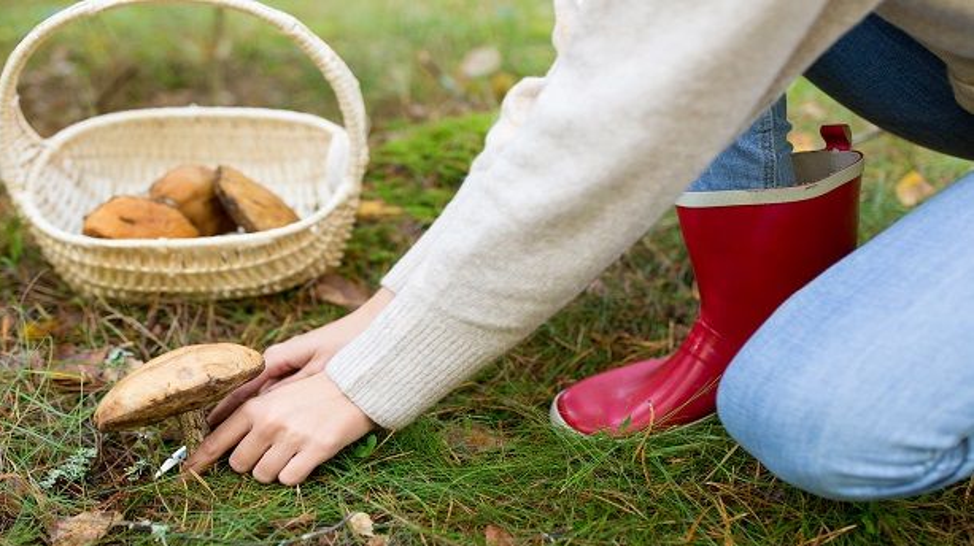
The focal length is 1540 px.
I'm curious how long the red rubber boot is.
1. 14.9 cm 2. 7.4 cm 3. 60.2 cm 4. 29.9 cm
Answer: 4
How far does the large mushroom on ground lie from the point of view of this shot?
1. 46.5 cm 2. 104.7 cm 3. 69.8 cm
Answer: 2
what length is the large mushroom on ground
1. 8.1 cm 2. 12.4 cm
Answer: 2
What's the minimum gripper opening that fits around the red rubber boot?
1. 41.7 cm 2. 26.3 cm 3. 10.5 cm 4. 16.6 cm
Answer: 3
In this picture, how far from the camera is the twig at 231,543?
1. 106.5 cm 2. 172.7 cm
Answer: 1
